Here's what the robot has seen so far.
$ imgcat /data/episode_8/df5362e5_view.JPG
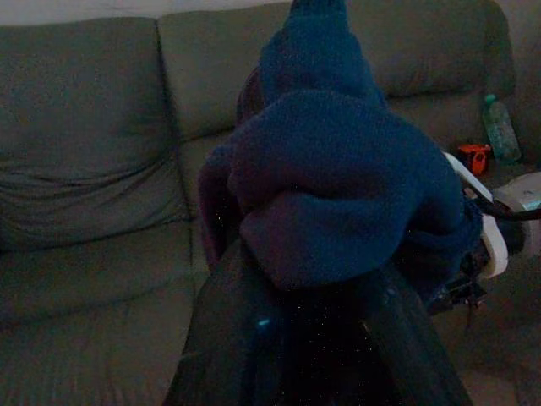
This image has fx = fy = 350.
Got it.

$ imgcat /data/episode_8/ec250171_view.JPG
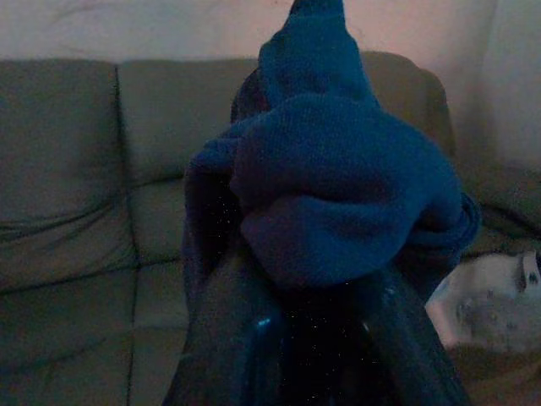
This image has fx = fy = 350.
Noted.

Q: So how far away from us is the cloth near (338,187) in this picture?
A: 2.4 inches
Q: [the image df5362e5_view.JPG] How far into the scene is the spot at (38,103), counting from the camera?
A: 32.4 inches
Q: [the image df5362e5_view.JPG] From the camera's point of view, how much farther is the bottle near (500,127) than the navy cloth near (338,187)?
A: 41.8 inches
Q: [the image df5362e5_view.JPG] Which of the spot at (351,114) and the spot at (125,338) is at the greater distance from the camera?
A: The spot at (125,338)
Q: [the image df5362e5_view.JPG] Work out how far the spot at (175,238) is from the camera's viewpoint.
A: 34.5 inches
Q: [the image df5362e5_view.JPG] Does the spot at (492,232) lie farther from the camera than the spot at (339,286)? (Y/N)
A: Y
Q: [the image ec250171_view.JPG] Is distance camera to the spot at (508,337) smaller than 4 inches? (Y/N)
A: N
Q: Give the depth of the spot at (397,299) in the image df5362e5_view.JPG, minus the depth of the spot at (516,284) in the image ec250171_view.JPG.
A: -6.6 inches
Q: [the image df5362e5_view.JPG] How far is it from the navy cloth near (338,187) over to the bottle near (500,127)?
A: 51.7 inches
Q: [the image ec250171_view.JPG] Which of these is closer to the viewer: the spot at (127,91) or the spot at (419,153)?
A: The spot at (419,153)
